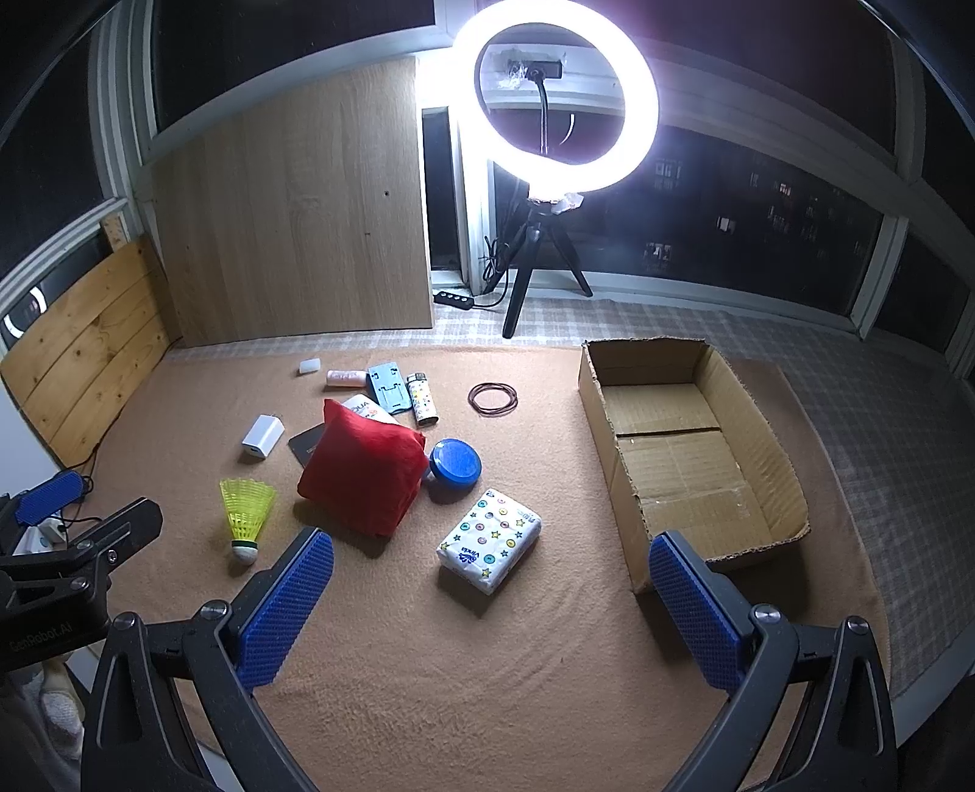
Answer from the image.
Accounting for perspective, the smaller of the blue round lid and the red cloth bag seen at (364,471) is the blue round lid.
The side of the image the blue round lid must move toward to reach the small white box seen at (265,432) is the left.
